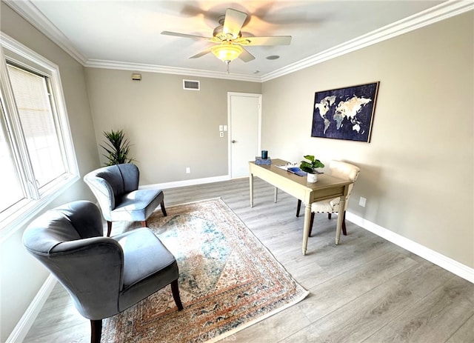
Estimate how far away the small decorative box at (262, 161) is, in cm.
285.4
